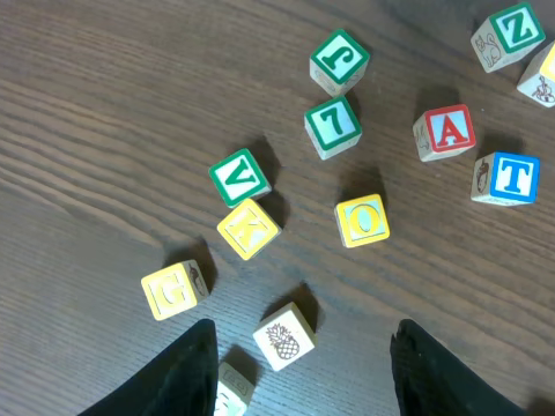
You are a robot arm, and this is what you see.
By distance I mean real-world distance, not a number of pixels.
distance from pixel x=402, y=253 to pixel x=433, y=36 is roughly 17 cm
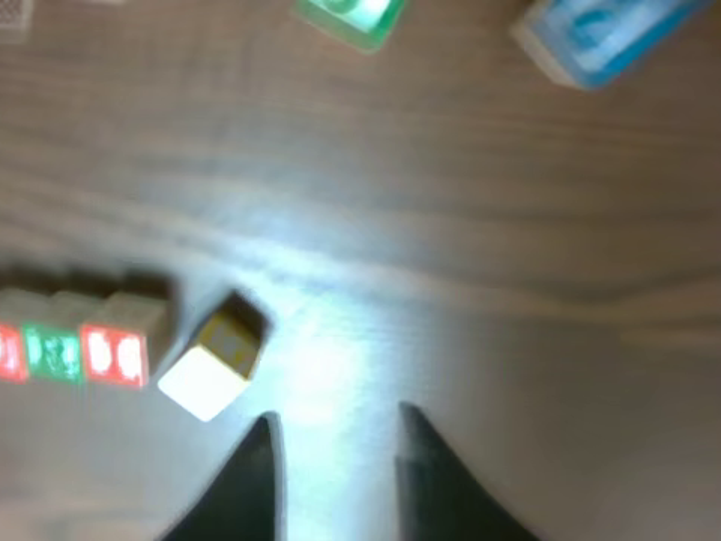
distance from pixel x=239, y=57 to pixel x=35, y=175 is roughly 11 cm
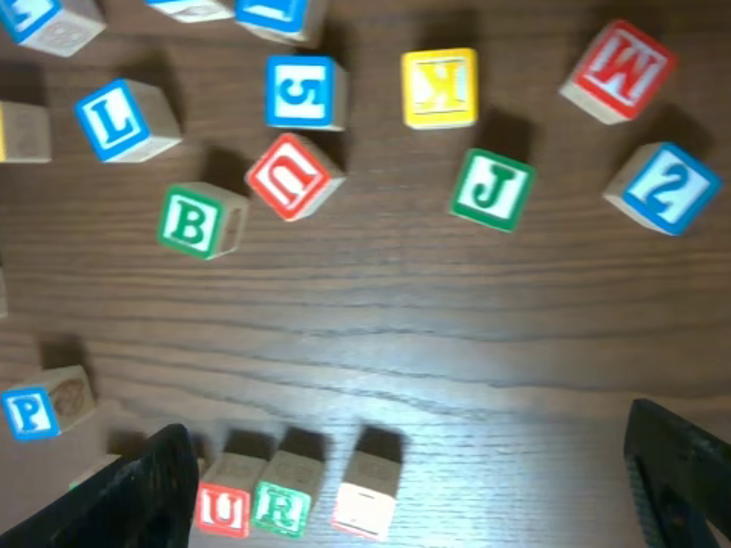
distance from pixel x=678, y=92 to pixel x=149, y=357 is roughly 31 cm
